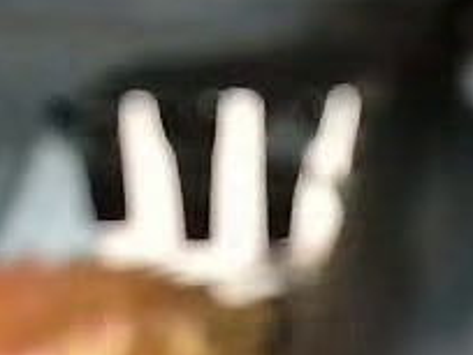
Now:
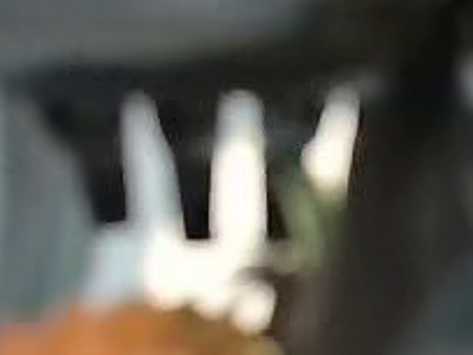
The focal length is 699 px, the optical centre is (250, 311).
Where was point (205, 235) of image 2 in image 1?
on the gripper
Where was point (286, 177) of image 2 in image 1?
on the gripper
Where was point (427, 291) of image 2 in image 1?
on the gripper
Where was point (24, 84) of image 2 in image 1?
on the gripper
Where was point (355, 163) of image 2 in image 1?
on the gripper
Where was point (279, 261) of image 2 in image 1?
on the gripper
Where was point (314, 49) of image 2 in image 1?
on the gripper
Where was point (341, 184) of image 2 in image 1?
on the gripper
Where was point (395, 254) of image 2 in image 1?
on the gripper
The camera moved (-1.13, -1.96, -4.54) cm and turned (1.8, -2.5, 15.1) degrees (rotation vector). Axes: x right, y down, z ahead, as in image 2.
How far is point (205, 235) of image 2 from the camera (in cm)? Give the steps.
Same point in image 1: it moves with the camera, so can't triangulate
Depth ~ 14.8 cm
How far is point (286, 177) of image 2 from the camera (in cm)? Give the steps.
Same point in image 1: it moves with the camera, so can't triangulate
Depth ~ 11.9 cm
